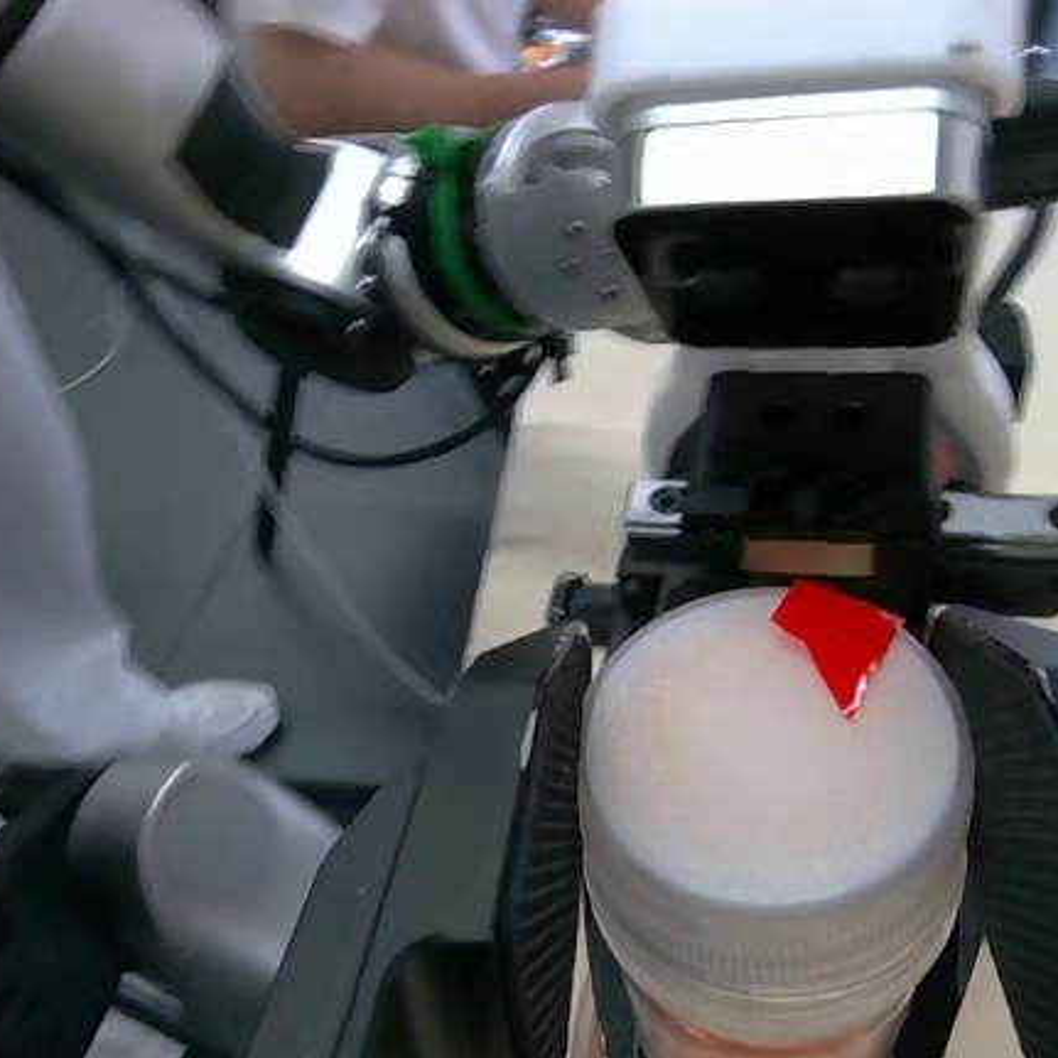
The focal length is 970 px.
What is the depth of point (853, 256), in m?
0.10
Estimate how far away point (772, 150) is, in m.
0.09
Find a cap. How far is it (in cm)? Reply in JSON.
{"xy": [776, 835], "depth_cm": 8.4}
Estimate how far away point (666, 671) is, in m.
0.09
